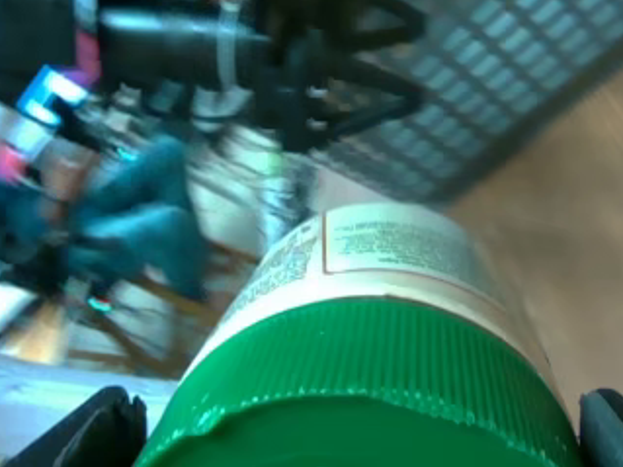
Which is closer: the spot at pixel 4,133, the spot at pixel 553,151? The spot at pixel 4,133 is closest.
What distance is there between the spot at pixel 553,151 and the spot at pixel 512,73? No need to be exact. I get 0.10 metres.
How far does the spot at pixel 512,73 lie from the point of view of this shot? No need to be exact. The depth is 0.57 metres.
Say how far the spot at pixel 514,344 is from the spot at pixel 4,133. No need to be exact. About 0.37 metres.
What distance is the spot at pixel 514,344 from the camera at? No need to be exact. 0.09 metres, roughly.
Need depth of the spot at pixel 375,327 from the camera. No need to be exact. About 0.08 metres from the camera.
